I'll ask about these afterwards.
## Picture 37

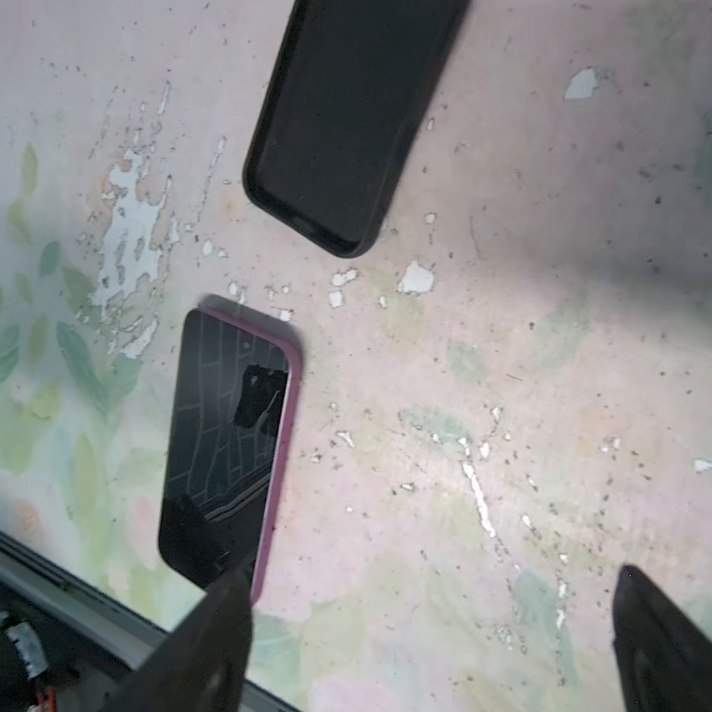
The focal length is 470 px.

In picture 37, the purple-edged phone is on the left.
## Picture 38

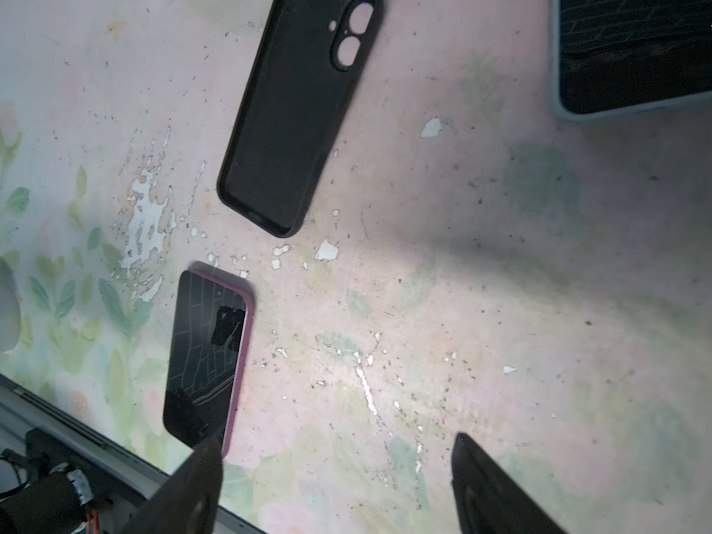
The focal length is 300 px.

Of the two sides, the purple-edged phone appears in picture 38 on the left.
